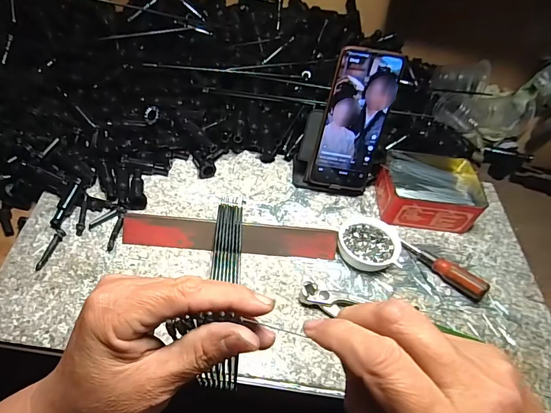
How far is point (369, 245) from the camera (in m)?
0.453
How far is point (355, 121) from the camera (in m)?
0.477
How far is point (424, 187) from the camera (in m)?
0.497
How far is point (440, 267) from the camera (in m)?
0.446
